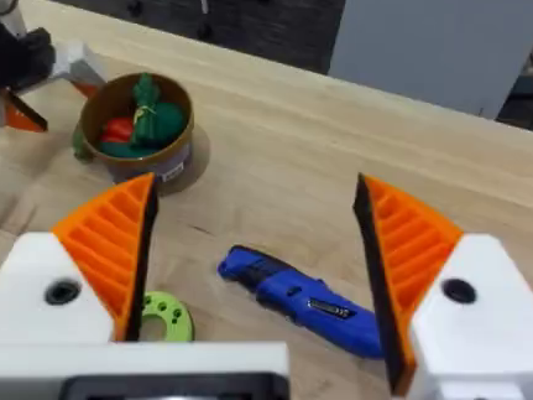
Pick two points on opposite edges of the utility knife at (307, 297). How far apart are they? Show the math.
Physical span ≈ 5.3 cm
Edges: (294, 321), (318, 279)
Span in the image = sqrt((318 - 294)^2 + (321 - 279)^2) = 48 px
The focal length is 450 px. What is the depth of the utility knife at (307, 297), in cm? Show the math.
Distance from the camera = focal length * physical span / span in the image = 450 * 5.3 / 48 = 49.7 cm
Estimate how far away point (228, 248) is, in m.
0.57
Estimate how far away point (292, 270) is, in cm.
52.3
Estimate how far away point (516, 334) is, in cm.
11.5
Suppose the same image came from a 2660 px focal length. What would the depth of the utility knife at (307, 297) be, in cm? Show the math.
Distance from the camera = focal length * physical span / span in the image = 2660 * 5.3 / 48 = 293.7 cm
